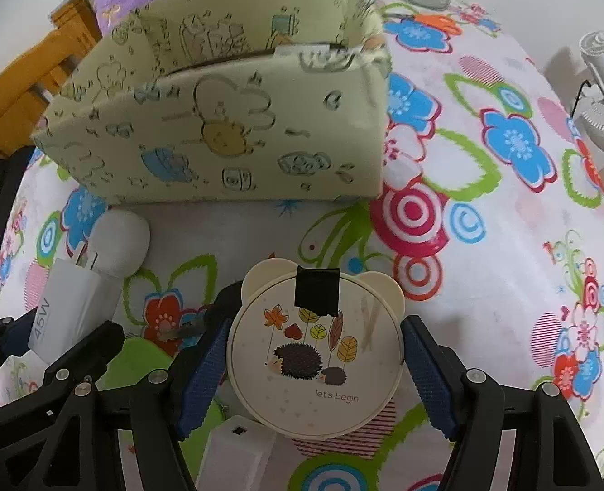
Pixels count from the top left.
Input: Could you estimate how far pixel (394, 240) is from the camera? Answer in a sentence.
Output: Judging by eye, pixel (394, 240) is 15.4 centimetres from the camera.
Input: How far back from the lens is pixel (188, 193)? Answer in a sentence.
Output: Relative to the camera, pixel (188, 193) sits at a depth of 15.6 centimetres.
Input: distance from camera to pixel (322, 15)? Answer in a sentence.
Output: The camera is separated from pixel (322, 15) by 16.0 centimetres.
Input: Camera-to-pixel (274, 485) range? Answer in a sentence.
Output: The range from the camera to pixel (274, 485) is 11.5 centimetres.
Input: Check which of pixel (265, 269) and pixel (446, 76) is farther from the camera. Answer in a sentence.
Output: Of the pair pixel (265, 269) and pixel (446, 76), the one farther out is pixel (446, 76).
